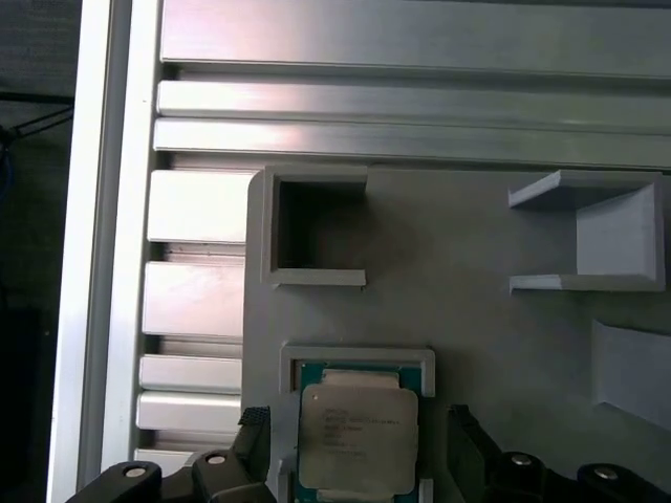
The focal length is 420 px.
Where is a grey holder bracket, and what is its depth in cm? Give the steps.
Location: (615, 206)
Edges: (587, 171), (587, 290)
Size in the image = 290 - 171 = 119 px
Real size ≈ 3.8 cm
Distance from the camera = focal length × real size / size in the image = 420 × 3.8 / 119 = 13.4 cm
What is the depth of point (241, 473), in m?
0.097
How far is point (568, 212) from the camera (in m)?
0.169
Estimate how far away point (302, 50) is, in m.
0.182
